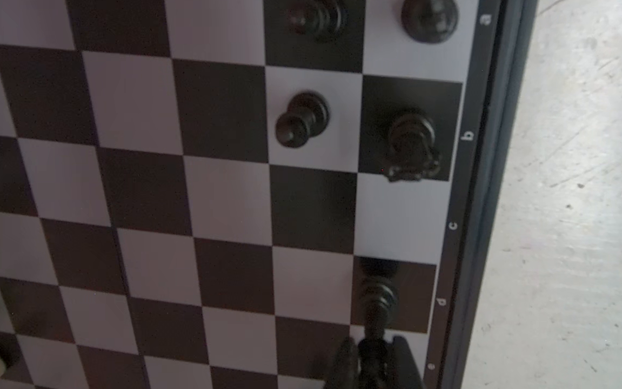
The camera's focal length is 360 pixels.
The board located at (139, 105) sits 11.7 cm from the camera.
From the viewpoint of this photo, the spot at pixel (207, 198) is 12.5 cm away.
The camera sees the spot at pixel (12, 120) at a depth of 13.1 cm.
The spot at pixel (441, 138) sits 9.7 cm from the camera.
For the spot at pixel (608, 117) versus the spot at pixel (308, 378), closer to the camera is the spot at pixel (608, 117).
